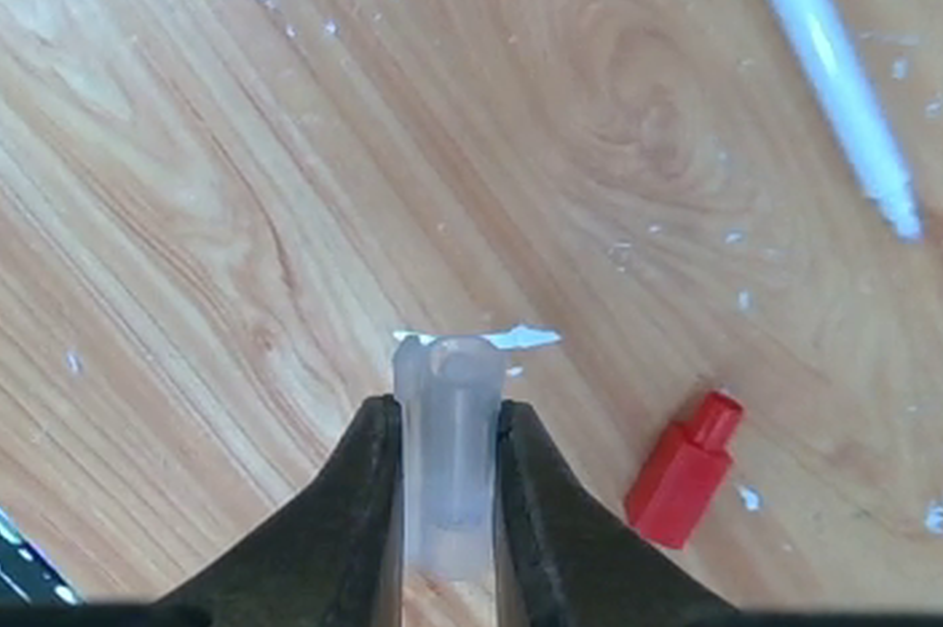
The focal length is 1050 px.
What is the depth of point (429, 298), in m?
0.217
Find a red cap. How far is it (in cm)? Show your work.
Pixel: (687, 467)
Edge pixels: (655, 449), (719, 484)
Size in the image = √((719 - 655)² + (484 - 449)²) = 73 px
Real size ≈ 1.5 cm
Distance from the camera = focal length · real size / size in the image = 1050 · 1.5 / 73 = 21.6 cm
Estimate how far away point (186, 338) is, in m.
0.219
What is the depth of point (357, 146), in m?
0.207
